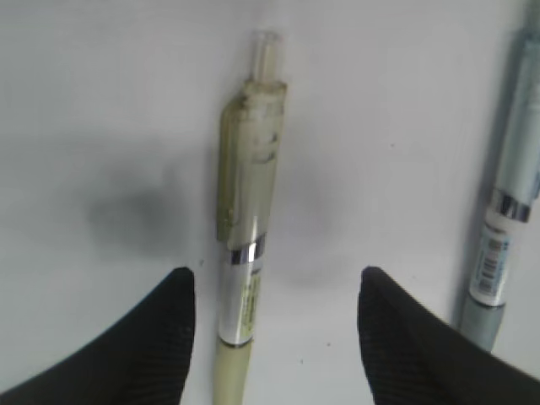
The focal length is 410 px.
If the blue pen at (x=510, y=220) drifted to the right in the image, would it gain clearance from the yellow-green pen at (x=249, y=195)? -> Yes.
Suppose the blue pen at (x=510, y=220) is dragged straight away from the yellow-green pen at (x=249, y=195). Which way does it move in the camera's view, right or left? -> Right.
